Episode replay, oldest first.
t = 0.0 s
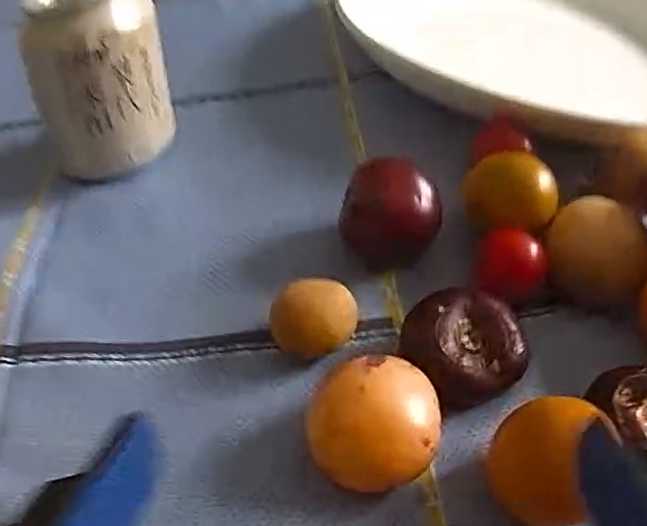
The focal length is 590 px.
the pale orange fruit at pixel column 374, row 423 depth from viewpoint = 15 centimetres
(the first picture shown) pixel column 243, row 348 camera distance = 20 centimetres
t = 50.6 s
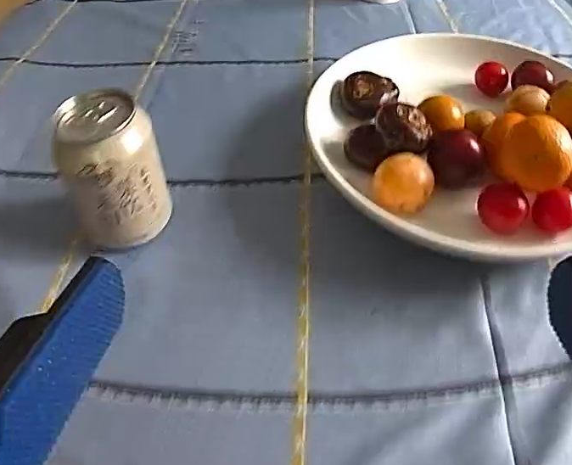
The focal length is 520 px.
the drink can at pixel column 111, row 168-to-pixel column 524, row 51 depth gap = 13 centimetres
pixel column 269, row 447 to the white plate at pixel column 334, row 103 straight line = 26 centimetres
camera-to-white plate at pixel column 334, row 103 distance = 39 centimetres
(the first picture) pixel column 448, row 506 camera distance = 16 centimetres
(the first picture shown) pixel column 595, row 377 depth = 19 centimetres
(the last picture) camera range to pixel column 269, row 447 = 25 centimetres
